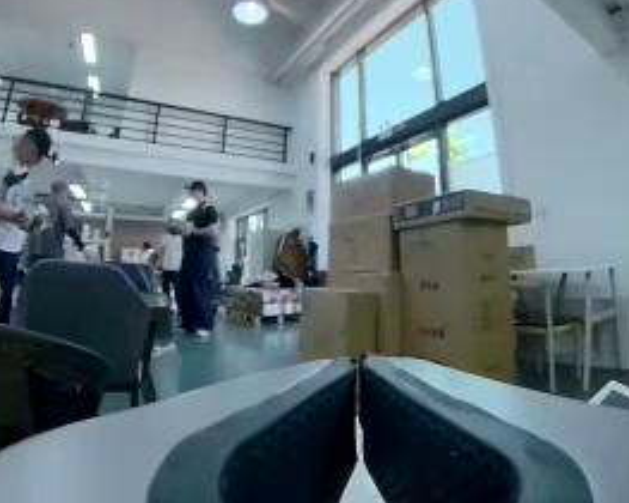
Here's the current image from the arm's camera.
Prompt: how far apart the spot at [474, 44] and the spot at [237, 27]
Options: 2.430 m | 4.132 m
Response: 4.132 m

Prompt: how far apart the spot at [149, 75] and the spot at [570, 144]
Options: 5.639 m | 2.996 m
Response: 5.639 m

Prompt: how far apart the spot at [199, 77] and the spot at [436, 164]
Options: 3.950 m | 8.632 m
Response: 3.950 m

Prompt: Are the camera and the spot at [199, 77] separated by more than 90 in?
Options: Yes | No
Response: Yes

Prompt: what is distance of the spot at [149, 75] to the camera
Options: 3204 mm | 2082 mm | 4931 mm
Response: 4931 mm

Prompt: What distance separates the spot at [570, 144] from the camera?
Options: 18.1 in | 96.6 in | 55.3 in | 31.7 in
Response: 96.6 in

